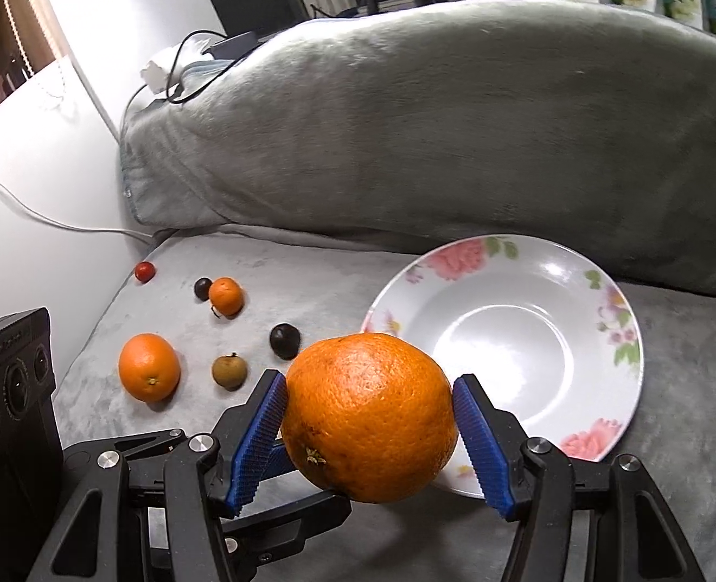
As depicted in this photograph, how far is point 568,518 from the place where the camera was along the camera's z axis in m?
0.047

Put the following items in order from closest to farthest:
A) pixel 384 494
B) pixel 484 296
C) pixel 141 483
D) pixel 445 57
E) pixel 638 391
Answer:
1. pixel 141 483
2. pixel 384 494
3. pixel 638 391
4. pixel 445 57
5. pixel 484 296

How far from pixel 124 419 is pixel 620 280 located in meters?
0.479

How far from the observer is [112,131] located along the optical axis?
15.06 inches

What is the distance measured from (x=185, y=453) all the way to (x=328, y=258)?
0.263m

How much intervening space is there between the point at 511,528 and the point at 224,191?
1.350 ft

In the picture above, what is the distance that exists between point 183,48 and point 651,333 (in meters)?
0.539

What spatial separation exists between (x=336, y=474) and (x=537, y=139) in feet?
0.670

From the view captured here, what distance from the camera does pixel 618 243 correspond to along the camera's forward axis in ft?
0.618

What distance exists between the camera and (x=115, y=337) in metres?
0.370

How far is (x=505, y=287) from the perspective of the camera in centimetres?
22.1

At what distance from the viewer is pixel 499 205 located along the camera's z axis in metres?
0.219

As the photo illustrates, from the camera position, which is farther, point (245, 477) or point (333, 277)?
point (333, 277)

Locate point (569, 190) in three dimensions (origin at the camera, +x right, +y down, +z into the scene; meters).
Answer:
(0.139, -0.067, 0.182)

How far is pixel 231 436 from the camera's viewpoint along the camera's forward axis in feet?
0.263

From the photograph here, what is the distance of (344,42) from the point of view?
6.86 inches

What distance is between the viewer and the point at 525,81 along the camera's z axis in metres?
0.143

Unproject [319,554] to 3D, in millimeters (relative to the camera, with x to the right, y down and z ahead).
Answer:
(-24, 156, 152)

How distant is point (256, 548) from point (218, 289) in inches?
9.98

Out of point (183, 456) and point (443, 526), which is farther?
point (443, 526)

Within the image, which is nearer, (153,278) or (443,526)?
(443,526)

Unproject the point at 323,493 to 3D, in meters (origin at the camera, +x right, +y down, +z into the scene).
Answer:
(-0.013, 0.074, 0.105)

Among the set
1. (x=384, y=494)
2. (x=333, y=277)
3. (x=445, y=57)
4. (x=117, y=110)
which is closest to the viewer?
(x=384, y=494)
